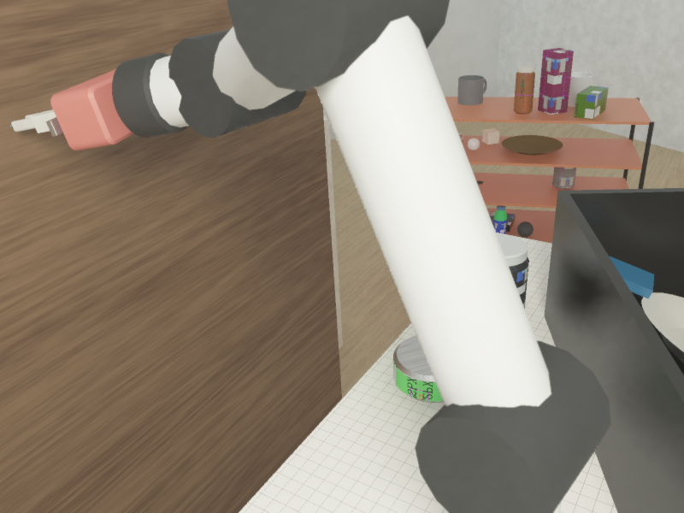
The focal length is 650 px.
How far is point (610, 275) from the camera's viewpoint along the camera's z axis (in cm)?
56.7

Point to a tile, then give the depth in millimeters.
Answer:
[635,278], 675 millimeters

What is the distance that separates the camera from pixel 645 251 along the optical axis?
75.8 centimetres

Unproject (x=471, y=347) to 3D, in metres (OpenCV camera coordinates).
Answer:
(0.068, 0.048, 0.339)

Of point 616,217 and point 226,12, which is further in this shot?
point 226,12

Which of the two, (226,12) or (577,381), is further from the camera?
(226,12)

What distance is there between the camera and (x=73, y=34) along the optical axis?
0.695m

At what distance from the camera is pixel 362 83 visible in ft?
1.040

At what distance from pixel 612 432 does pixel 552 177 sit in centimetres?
203.6

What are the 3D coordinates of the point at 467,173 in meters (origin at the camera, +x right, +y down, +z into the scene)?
(0.065, -0.043, 0.336)

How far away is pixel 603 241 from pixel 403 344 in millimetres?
265

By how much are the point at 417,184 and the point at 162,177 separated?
59.2 centimetres

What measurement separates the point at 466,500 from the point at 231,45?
1.069 feet

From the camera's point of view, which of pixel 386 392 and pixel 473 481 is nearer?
pixel 473 481

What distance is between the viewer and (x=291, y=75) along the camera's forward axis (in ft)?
1.060

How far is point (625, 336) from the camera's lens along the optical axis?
0.526 meters

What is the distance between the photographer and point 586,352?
63.5cm

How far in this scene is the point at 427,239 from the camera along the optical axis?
1.082 feet
